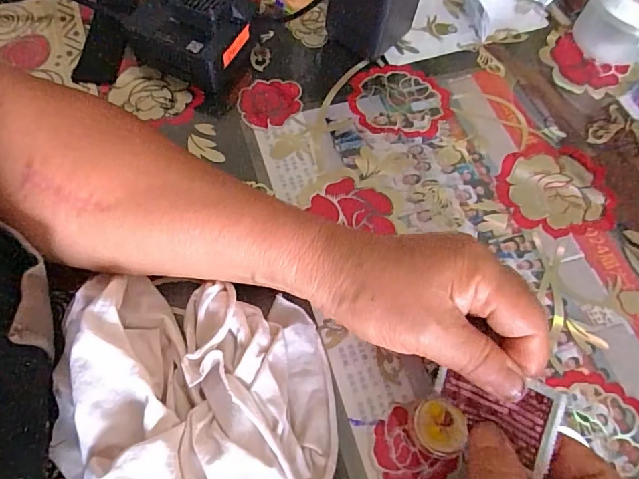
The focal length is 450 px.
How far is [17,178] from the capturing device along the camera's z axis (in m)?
0.214

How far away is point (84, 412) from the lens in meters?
0.201

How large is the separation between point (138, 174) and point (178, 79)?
0.141 meters

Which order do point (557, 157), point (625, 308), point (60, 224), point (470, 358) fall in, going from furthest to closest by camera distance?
1. point (557, 157)
2. point (625, 308)
3. point (60, 224)
4. point (470, 358)

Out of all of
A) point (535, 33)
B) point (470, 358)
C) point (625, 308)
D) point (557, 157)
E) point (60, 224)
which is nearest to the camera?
point (470, 358)

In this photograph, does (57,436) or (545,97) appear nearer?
(57,436)

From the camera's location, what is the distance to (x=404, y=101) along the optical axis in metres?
0.342

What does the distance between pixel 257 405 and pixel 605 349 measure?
0.202 m

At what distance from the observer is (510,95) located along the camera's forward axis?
34.8 cm

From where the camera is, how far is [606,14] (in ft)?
1.109

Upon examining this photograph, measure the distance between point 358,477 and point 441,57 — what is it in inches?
12.11

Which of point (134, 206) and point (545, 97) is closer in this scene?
point (134, 206)

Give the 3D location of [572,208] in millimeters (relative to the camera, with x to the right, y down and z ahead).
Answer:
(169, -22, 313)

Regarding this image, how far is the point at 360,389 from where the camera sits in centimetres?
25.4

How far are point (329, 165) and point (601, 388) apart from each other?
20.7 centimetres

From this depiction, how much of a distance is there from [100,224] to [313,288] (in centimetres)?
11.3

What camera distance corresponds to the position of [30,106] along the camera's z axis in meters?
0.220

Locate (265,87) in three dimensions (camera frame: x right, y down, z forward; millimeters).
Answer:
(-41, -117, 337)

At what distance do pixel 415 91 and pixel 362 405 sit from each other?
231 millimetres

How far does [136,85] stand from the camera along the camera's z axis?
0.328 meters

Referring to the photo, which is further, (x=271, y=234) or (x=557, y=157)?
(x=557, y=157)

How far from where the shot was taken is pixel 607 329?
28.1 centimetres

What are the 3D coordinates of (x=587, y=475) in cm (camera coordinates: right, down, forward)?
(10.7, 9.5, 19.2)
